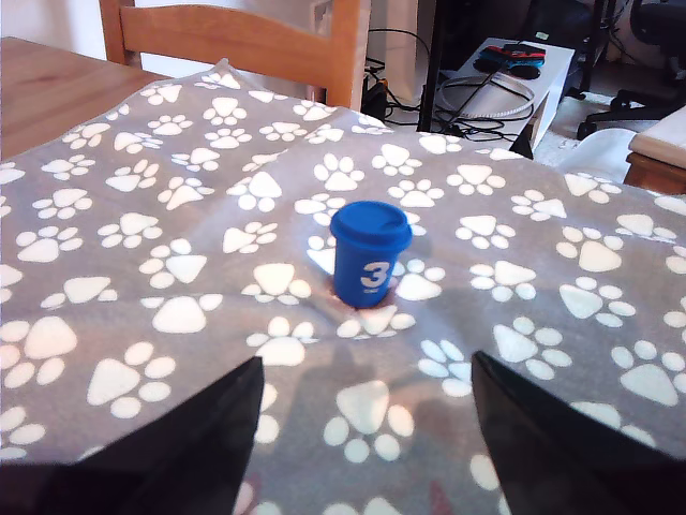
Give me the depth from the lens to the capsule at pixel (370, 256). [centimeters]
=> 20.2 centimeters
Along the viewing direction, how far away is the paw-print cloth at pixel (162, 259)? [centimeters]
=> 24.9 centimeters
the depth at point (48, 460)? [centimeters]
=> 16.8 centimeters
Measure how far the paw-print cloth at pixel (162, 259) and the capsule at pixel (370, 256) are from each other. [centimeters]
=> 11.4 centimeters
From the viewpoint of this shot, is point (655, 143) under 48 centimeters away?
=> no
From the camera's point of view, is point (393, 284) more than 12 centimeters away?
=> yes
